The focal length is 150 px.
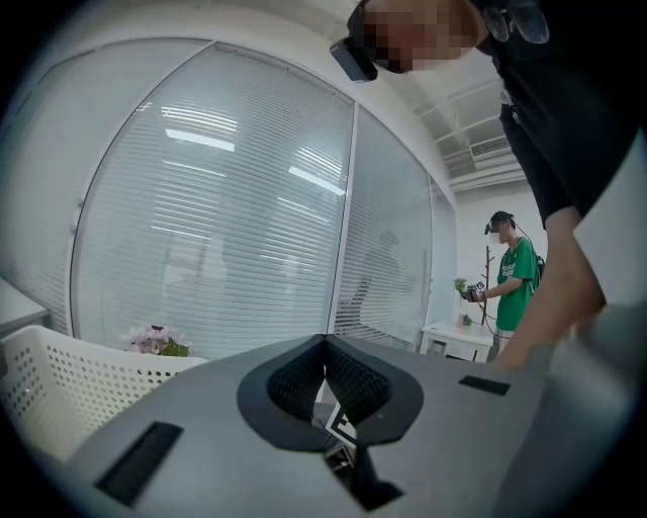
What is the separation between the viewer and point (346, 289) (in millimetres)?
709

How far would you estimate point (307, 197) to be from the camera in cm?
62.7

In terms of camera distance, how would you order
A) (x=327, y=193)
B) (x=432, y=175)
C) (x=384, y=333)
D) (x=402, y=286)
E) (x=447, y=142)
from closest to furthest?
(x=327, y=193)
(x=384, y=333)
(x=402, y=286)
(x=432, y=175)
(x=447, y=142)

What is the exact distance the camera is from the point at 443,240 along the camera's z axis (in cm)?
144.5

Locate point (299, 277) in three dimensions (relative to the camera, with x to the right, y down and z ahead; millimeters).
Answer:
(-98, 74, 603)

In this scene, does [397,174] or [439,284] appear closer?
[397,174]

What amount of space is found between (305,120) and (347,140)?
26.4 cm

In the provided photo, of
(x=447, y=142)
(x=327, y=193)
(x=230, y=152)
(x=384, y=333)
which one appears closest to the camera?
(x=230, y=152)

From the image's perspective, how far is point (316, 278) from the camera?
2.108 ft

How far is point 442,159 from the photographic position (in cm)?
178.6

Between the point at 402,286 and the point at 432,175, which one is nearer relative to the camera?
the point at 402,286

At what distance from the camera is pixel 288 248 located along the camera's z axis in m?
0.583

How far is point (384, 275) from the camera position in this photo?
86.1cm

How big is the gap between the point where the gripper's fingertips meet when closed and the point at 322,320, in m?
0.585

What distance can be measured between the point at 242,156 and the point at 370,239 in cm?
71.5

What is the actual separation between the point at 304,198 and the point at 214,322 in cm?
58.6

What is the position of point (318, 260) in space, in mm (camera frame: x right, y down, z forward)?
(-22, 6, 649)

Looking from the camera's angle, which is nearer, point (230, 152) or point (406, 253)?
point (230, 152)

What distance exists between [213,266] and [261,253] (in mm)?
170

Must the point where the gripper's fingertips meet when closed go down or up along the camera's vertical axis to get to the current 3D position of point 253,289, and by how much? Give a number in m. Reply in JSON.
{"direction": "down", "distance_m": 0.056}

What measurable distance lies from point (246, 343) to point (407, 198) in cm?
134.3

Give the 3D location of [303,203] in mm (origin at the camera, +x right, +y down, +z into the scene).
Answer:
(-86, -234, 617)

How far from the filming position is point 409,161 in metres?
1.135

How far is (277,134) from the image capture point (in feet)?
1.814

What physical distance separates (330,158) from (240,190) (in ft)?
1.553

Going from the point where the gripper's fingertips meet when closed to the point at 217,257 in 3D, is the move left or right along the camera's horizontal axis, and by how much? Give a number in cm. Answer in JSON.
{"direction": "left", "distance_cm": 36.4}

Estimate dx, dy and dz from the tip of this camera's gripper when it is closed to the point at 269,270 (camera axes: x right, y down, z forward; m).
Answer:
(-0.210, -0.011, 0.433)
